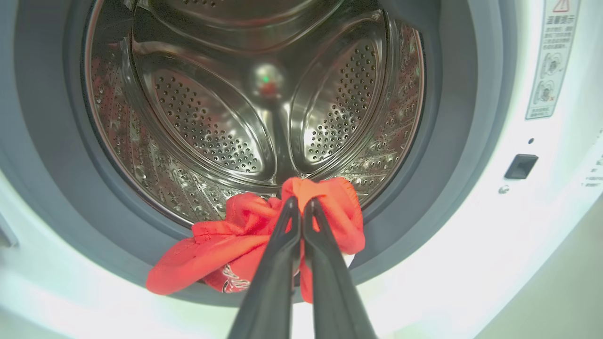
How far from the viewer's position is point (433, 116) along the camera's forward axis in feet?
0.605

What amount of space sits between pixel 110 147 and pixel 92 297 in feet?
0.423

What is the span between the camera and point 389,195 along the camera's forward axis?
0.241 metres

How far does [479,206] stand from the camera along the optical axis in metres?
0.181

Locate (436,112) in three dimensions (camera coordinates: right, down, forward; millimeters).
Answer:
(106, -41, 180)

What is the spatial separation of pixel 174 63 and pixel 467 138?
0.456 metres

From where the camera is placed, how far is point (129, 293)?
0.593 feet

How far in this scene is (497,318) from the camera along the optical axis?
0.262 meters

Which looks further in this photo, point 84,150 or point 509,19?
point 84,150

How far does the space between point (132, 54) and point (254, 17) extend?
215 mm

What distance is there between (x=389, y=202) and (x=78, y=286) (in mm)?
280

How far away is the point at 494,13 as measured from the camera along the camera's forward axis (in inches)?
4.26

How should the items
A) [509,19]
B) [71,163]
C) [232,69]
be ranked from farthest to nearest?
[232,69] > [71,163] > [509,19]

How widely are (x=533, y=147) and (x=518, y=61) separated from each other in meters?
0.071

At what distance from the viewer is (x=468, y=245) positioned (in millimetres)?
203

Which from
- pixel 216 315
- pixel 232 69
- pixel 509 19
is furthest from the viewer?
pixel 232 69

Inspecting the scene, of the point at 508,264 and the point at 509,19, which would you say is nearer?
the point at 509,19

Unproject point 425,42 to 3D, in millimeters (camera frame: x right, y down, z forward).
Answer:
(91, -89, 166)

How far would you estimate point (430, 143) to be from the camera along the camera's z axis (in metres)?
0.192

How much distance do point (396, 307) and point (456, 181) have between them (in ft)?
0.508

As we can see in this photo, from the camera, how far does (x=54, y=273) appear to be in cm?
15.7

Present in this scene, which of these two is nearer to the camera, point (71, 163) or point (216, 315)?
point (71, 163)

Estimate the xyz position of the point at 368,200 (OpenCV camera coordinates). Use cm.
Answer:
(8.0, 4.5, 27.9)
